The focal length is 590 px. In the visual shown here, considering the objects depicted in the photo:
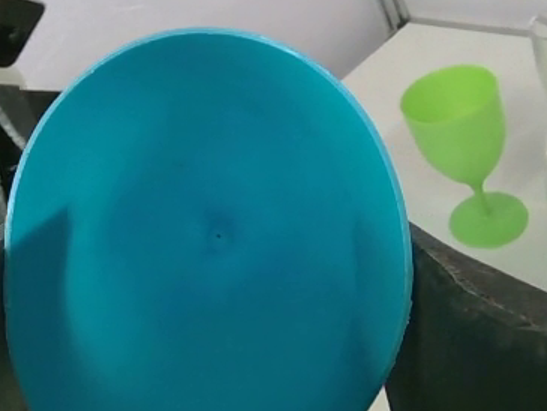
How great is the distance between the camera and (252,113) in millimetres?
126

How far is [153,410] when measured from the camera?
0.385 feet

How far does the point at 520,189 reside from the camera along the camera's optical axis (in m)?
0.64

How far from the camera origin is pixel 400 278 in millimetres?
109

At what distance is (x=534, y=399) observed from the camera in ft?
0.24

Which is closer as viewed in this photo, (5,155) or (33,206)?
(33,206)

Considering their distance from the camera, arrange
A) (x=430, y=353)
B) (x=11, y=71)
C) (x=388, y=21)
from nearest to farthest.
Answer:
(x=430, y=353)
(x=11, y=71)
(x=388, y=21)

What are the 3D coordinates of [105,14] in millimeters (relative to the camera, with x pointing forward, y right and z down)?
(749, -225, -256)

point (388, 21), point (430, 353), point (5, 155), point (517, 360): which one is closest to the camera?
point (517, 360)

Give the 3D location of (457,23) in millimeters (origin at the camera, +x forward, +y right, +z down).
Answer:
(939, 293, -291)

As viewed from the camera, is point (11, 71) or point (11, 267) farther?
point (11, 71)

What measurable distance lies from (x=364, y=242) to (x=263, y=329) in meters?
0.03

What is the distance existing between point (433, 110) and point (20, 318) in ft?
1.67

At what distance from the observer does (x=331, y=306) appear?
124 millimetres

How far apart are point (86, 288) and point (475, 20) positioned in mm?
916

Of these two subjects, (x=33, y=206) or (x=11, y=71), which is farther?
(x=11, y=71)

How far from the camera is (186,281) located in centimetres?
14.0

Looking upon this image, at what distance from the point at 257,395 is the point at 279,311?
0.02 meters

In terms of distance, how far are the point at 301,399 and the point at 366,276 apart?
0.03 m

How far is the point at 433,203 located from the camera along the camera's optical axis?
675 millimetres

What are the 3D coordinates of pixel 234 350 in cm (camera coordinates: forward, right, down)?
(12.9, -0.9, 3.1)

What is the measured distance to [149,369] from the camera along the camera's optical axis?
0.12 m
